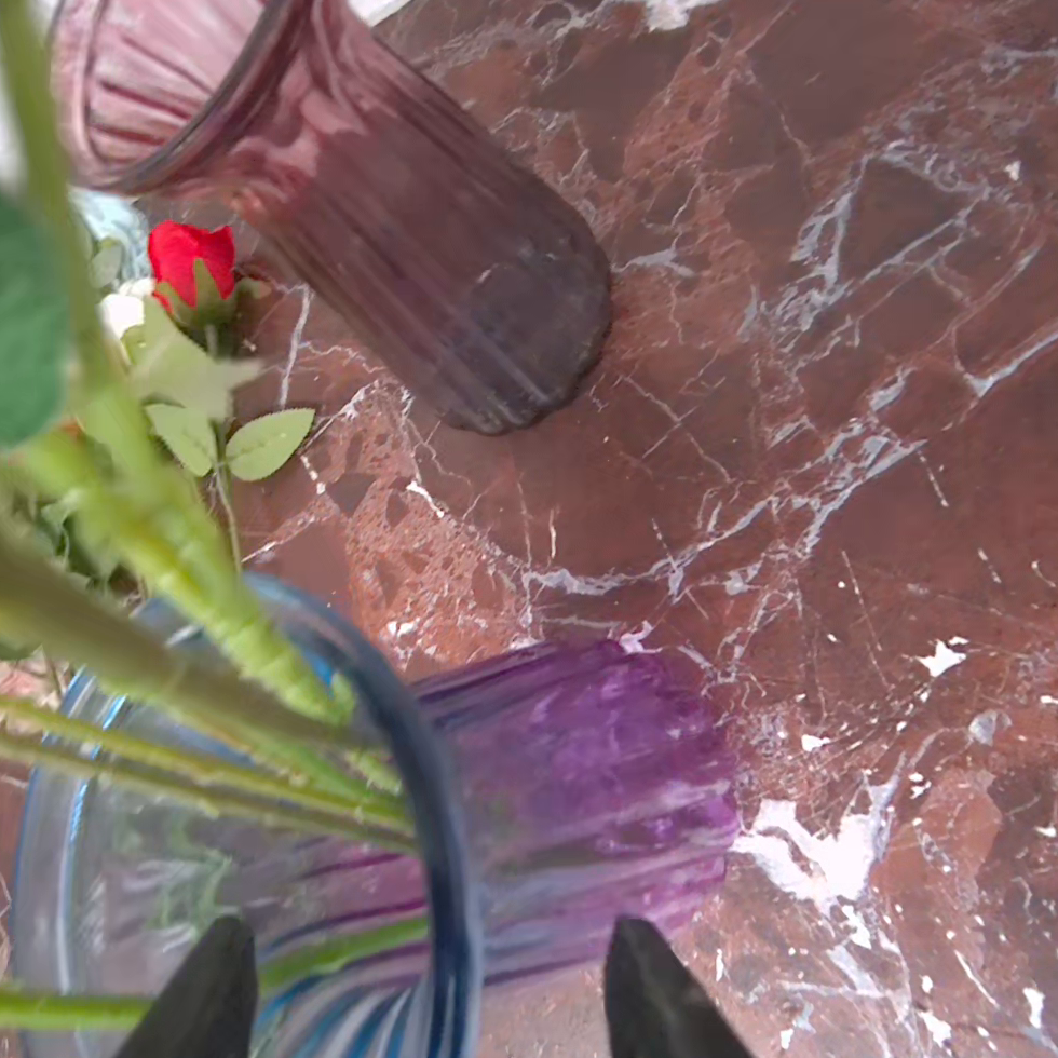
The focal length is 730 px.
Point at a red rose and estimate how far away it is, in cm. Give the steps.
Pixel: (178, 243)
Edges: (191, 226), (191, 310)
Apparent size = 310 − 226 = 84 px
Actual size ≈ 4.7 cm
Distance = focal length × actual size ÷ apparent size = 730 × 4.7 ÷ 84 = 40.8 cm
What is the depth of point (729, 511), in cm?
29.4
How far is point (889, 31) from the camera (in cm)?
29.1
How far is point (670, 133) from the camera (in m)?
0.333
